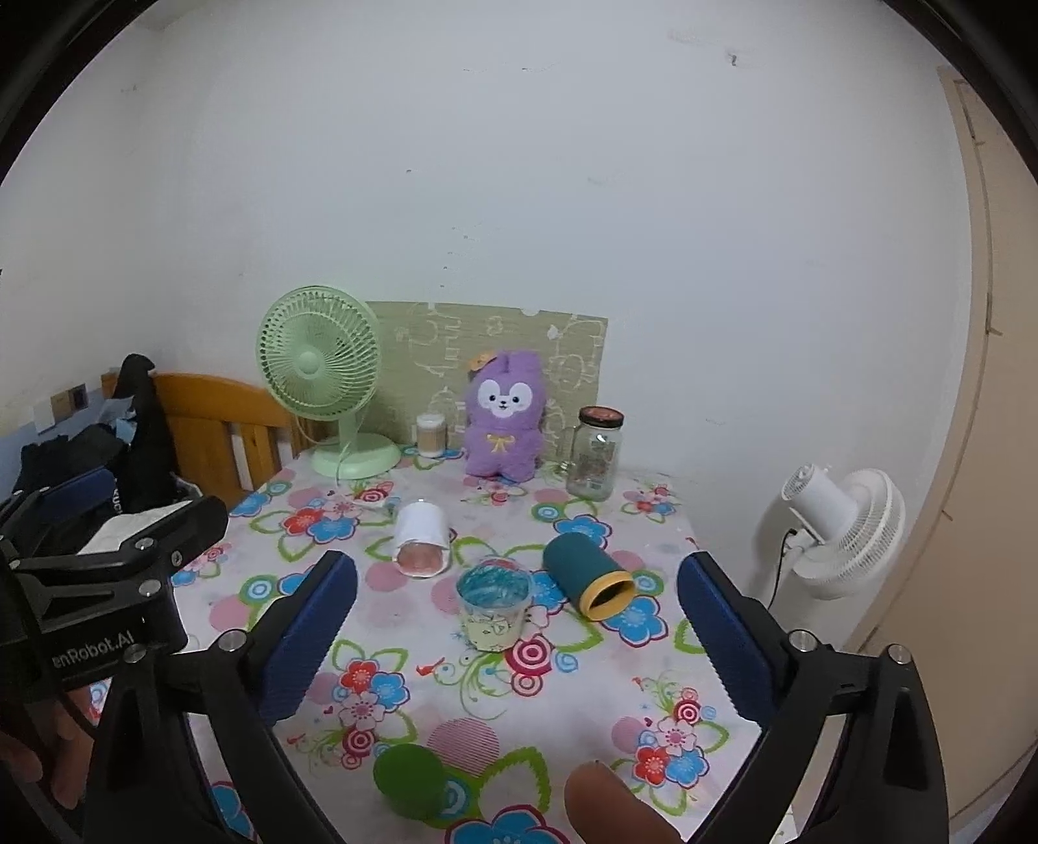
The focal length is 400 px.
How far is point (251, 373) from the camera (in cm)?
76.4
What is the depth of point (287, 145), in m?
0.57
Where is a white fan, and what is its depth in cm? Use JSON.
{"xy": [848, 540], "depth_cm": 53.6}
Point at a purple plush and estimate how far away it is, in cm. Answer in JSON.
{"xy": [506, 400], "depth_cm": 66.6}
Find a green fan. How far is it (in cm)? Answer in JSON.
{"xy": [318, 352], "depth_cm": 52.2}
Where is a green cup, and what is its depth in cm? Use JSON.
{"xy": [409, 772], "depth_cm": 19.1}
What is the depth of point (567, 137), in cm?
55.9
